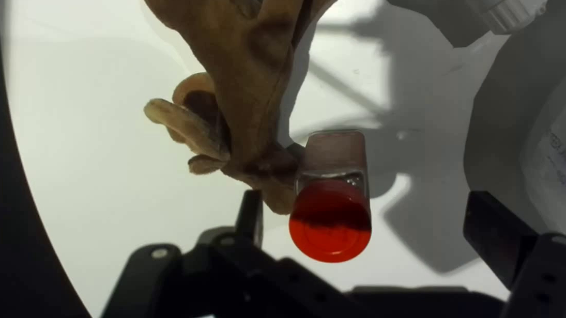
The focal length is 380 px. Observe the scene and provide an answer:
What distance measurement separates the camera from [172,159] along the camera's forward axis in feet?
1.078

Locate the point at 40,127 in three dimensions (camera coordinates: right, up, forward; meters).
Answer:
(-0.214, 0.028, 0.340)

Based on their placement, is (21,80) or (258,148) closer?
(258,148)

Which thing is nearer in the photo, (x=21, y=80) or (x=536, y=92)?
(x=536, y=92)

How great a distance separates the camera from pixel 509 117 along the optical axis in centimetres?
26.5

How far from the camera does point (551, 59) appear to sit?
0.246 meters

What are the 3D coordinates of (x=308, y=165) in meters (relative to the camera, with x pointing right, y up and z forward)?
(0.016, -0.004, 0.233)

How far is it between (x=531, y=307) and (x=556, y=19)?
23.3cm

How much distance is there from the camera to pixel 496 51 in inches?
9.83

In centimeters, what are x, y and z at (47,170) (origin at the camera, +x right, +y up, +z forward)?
(-21.8, -1.1, 35.8)

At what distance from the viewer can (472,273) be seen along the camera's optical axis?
322mm

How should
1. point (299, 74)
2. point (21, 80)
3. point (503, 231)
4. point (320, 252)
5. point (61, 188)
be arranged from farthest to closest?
point (61, 188), point (21, 80), point (299, 74), point (320, 252), point (503, 231)

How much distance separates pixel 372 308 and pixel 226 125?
0.632ft

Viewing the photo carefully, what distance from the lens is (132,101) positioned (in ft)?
1.029

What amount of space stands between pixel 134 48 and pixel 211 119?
9.1cm

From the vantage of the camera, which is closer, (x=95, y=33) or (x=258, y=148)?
(x=258, y=148)

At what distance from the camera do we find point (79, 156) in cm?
34.5

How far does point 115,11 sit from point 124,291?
255 mm

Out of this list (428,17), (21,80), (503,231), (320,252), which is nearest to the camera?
(503,231)

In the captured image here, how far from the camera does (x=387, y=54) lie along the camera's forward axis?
26.2 centimetres

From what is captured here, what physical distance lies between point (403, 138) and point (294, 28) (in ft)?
0.398

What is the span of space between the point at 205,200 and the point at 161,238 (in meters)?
0.067

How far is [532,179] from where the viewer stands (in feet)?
0.837
